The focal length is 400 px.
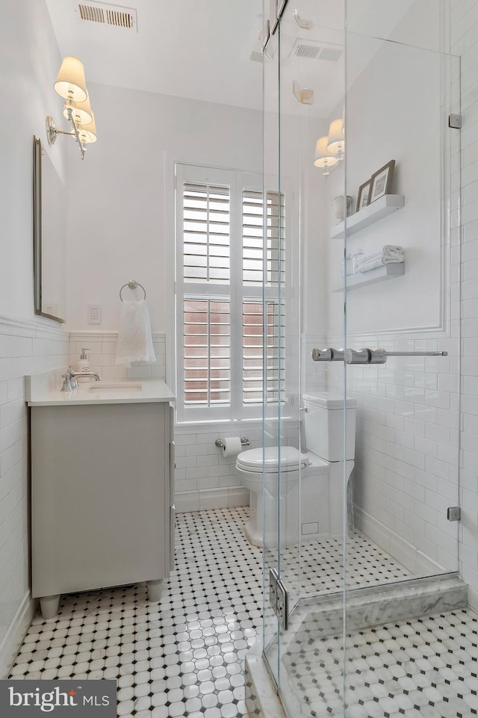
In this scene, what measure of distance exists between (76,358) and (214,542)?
4.40 ft

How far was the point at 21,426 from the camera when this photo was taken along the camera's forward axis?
1447mm

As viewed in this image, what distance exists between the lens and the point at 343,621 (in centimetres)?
81

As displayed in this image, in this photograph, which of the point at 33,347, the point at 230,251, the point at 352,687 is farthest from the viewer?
the point at 230,251

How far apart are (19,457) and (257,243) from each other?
1.98m

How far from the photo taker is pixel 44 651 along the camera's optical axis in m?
1.36

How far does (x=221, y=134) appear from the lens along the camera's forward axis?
2674 mm

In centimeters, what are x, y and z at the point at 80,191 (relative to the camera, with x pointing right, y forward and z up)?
(-97, 242, 102)

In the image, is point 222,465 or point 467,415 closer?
point 467,415

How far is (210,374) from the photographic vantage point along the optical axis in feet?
8.75

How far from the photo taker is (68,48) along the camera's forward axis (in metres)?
2.20

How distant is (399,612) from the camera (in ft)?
4.09

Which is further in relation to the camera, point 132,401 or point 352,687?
point 132,401

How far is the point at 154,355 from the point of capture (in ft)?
8.16

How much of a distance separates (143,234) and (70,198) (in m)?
0.46

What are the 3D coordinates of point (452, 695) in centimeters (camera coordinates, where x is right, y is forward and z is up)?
(58, 107, -91)

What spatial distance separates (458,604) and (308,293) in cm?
119

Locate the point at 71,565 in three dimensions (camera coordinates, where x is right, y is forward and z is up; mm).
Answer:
(-652, 1543, -802)

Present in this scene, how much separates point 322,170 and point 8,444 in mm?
1259

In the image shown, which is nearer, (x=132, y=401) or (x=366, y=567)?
(x=366, y=567)

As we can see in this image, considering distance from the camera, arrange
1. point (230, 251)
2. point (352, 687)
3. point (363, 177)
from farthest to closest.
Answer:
point (230, 251) > point (363, 177) > point (352, 687)

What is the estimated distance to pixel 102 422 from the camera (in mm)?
1578

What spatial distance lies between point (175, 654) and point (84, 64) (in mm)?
2963
